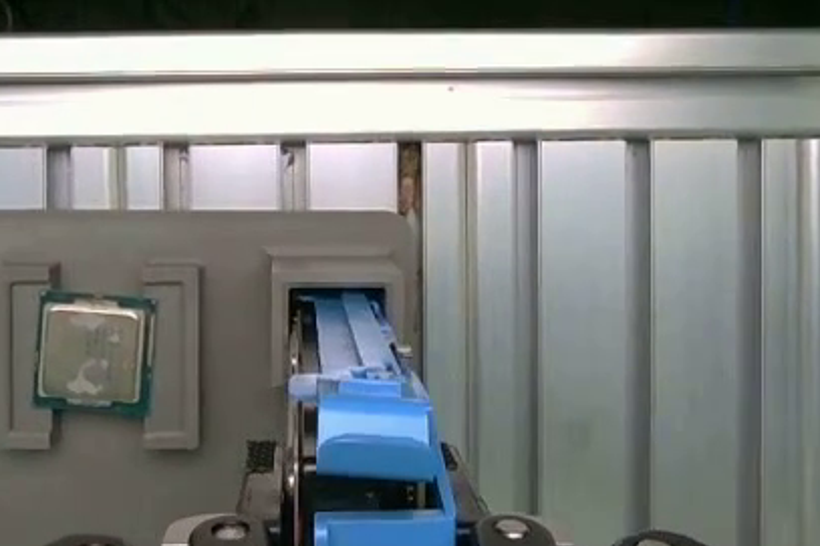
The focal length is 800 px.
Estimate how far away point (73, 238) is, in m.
0.258
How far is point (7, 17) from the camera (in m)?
1.080
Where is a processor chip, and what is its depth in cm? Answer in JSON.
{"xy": [95, 337], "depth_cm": 24.9}
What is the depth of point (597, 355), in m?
0.274
